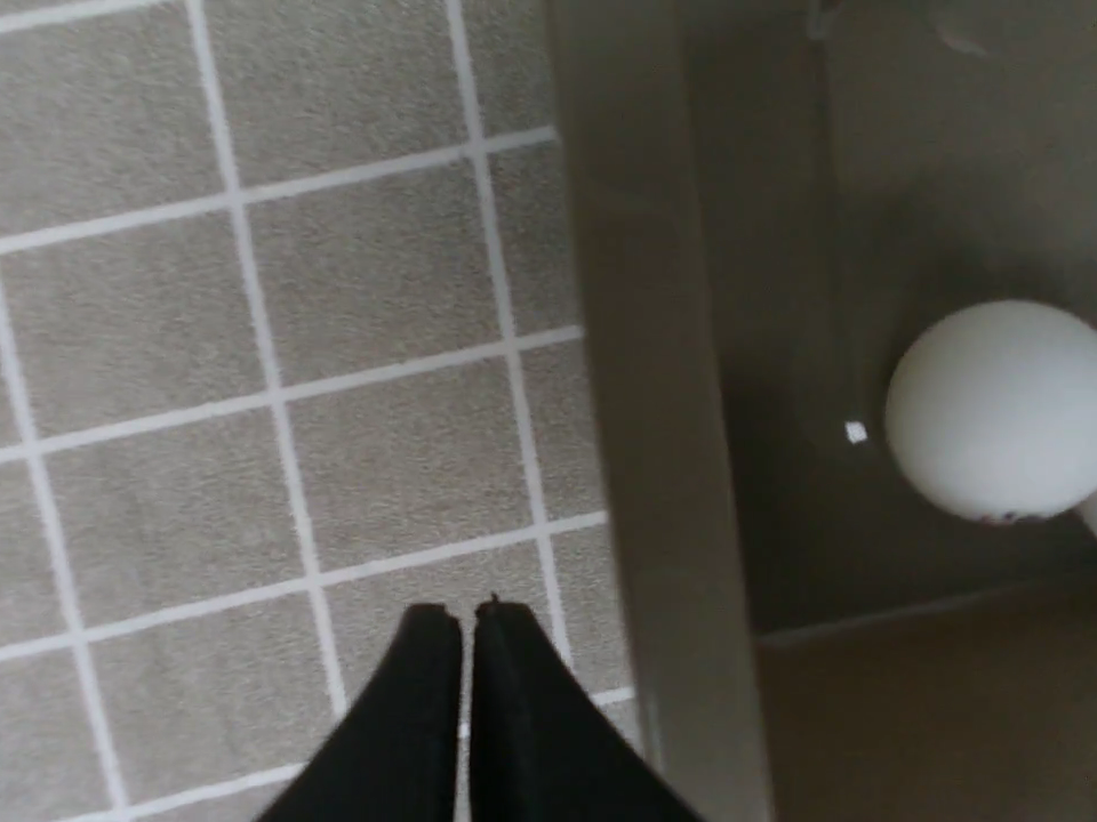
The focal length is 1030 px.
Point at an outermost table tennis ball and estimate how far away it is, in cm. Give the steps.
Location: (1008, 409)
Opposite edges: (1009, 301), (1009, 522)
Size in the image = 522 − 301 = 221 px
True size ≈ 4.0 cm
Depth = focal length × true size ÷ size in the image = 1030 × 4.0 ÷ 221 = 18.6 cm
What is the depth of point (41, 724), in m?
0.211
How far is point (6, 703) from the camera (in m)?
0.210
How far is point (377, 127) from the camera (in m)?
0.199
